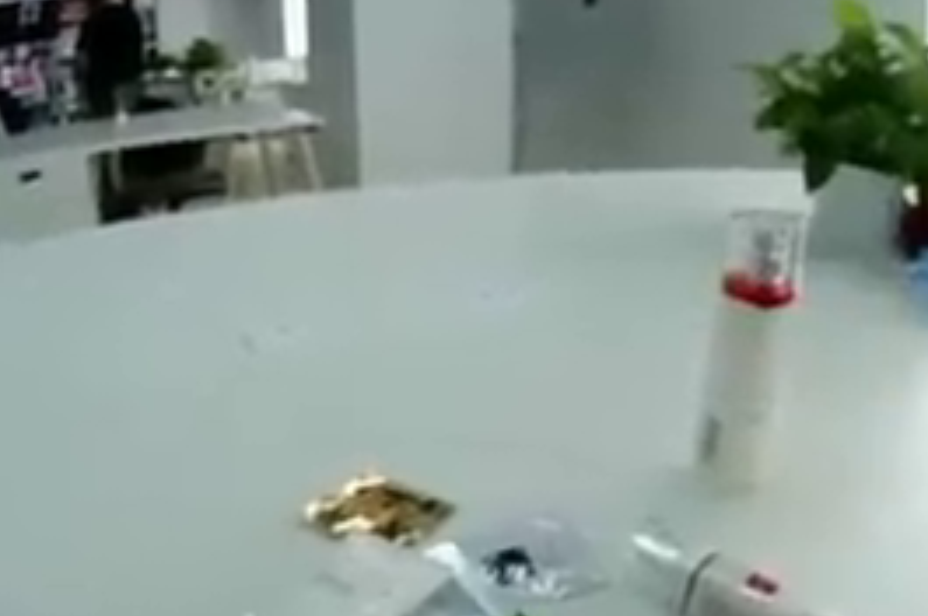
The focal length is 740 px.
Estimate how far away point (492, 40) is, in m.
2.77
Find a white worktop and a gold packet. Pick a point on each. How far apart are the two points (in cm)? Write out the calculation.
White worktop: pixel (218, 421), depth ≈ 52.9 cm
Gold packet: pixel (376, 505), depth ≈ 42.9 cm
Gap across the image ≈ 12.1 cm
Depth gap = 52.9 - 42.9 = 10.0 cm
Distance = √(gap across the image² + depth gap²) = √(12.1² + 10.0²) = 15.7 cm
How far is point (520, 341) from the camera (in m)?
0.63
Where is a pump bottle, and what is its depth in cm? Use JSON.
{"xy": [751, 344], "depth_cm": 37.6}
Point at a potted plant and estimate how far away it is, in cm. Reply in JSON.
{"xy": [877, 106], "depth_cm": 76.2}
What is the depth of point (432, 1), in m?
2.61
